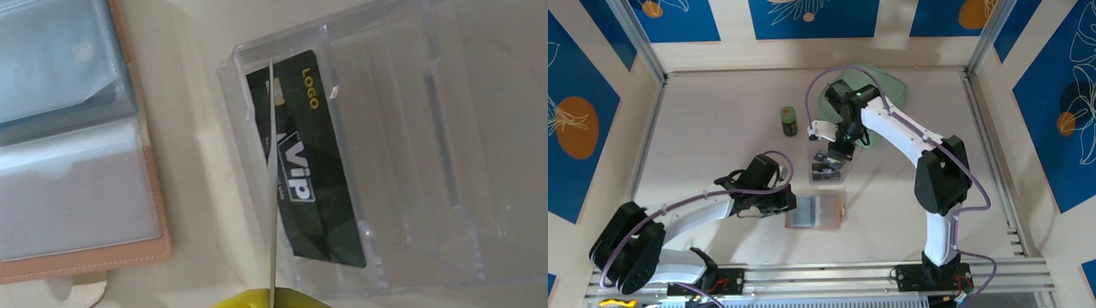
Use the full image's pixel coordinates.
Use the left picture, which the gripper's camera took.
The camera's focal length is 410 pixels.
For the dark credit card at (315, 163) versus the holder at (47, 110), closer to the camera is the dark credit card.
At full length, the dark credit card at (315, 163) measures close to 3 inches.
